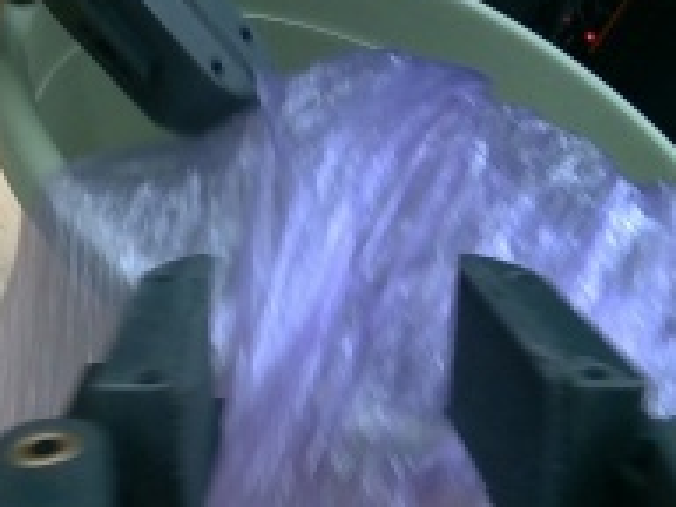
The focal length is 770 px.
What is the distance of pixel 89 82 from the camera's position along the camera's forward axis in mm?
222

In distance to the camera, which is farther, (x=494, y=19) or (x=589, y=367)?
(x=494, y=19)

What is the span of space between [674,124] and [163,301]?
74.52 inches

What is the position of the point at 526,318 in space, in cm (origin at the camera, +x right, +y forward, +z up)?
(2.0, 8.5, -0.7)

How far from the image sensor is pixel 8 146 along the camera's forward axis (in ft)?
0.473

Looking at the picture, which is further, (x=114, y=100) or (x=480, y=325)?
(x=114, y=100)

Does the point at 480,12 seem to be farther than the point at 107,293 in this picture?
Yes

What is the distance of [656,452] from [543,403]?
0.41 inches

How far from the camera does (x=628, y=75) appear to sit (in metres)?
1.982

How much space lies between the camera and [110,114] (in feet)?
0.767

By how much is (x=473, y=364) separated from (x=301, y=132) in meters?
0.076

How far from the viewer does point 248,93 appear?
0.152 metres

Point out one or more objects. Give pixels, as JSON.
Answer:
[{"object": "bag", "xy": [367, 167]}]

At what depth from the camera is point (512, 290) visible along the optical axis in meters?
0.092

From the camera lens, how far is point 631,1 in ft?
6.543

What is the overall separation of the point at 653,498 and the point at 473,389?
27 millimetres

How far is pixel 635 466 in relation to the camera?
74mm

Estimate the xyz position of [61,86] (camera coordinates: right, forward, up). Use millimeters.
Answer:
(-79, 211, 48)
